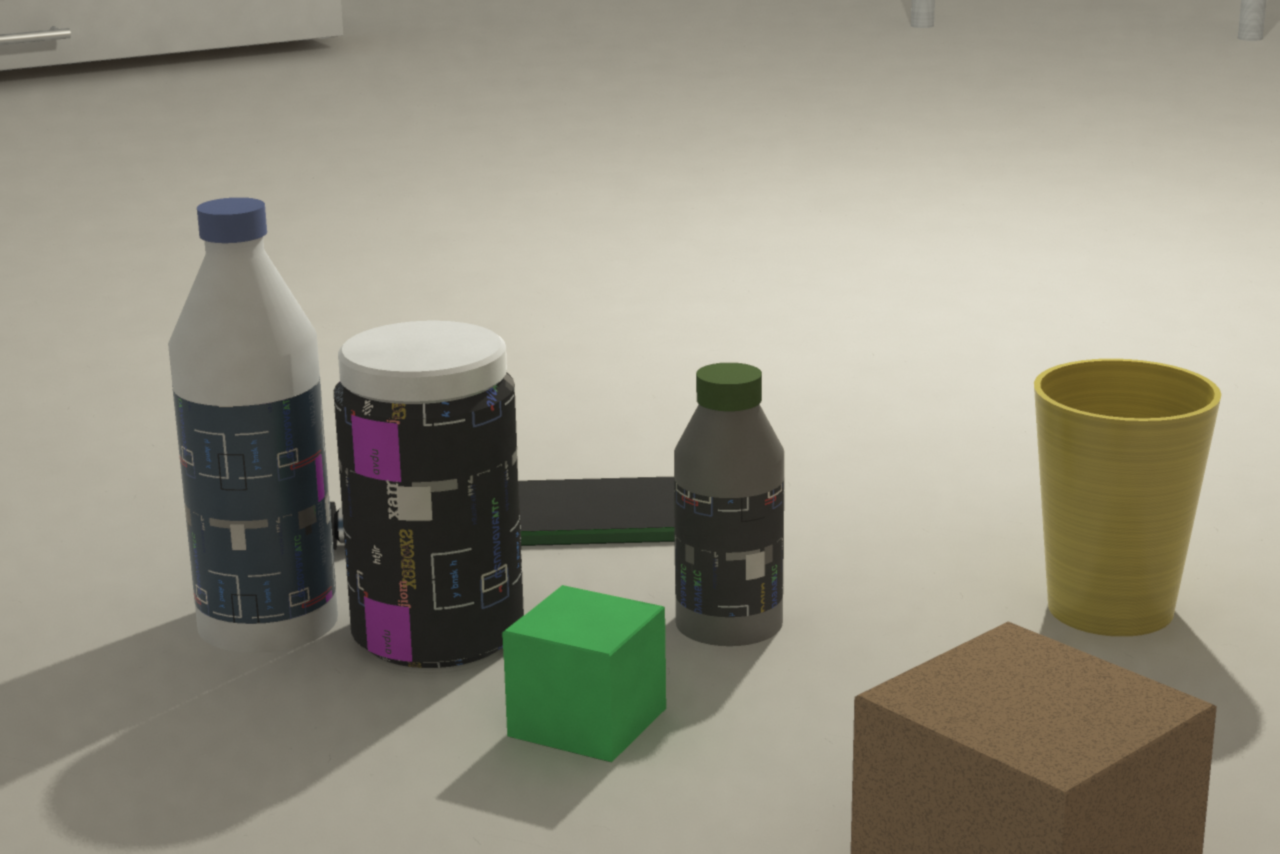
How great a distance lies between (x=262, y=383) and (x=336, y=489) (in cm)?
23.4

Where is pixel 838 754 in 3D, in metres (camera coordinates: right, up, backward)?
(0.083, -0.137, -0.859)

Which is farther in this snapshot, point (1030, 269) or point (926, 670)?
point (1030, 269)

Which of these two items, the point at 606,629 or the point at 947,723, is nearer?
the point at 947,723

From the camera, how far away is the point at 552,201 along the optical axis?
1718 mm

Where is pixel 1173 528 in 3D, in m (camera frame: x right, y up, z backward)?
(0.243, -0.046, -0.935)

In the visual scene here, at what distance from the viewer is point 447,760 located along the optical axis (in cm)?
85.9

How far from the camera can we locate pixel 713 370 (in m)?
0.935

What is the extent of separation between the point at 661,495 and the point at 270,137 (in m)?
0.984

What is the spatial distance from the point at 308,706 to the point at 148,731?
2.73 inches

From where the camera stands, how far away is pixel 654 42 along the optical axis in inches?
94.22

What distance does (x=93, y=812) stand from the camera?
82.5cm

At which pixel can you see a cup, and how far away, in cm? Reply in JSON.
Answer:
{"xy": [1120, 488], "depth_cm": 92.0}

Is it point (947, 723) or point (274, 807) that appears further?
point (274, 807)

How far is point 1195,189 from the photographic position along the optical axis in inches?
67.79

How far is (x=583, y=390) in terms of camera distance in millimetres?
1282

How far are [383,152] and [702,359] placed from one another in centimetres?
66.0

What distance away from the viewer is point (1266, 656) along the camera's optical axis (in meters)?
0.935
